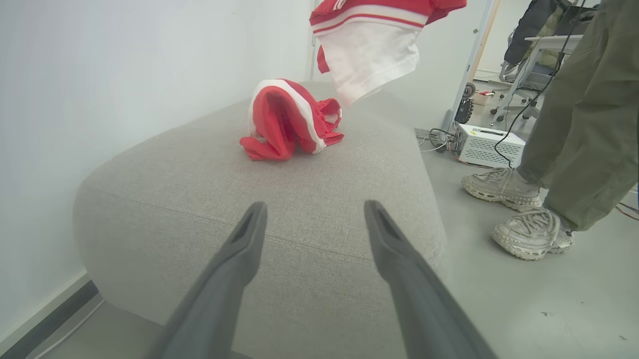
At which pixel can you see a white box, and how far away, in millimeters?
(489, 144), 1124 millimeters

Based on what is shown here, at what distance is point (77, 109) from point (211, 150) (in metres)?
0.258

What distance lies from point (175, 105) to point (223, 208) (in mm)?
464

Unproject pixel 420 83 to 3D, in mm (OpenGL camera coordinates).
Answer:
(575, 505, -1371)

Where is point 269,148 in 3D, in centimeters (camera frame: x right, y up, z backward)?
(-6.6, 3.3, -33.6)

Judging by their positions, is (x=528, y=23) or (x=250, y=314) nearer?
(x=250, y=314)

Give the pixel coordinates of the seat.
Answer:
(199, 199)

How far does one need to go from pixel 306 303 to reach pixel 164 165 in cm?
27.2

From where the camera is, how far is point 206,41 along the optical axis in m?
0.651

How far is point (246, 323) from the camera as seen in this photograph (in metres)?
0.297

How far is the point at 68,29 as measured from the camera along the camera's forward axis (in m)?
0.359

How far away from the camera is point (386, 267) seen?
80 mm

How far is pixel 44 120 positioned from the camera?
0.362m

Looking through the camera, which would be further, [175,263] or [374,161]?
[374,161]

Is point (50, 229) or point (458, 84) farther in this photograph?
point (458, 84)

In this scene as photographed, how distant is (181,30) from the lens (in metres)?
0.566

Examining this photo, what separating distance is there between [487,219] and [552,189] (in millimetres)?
257

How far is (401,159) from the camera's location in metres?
0.409

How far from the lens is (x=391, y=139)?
0.477m
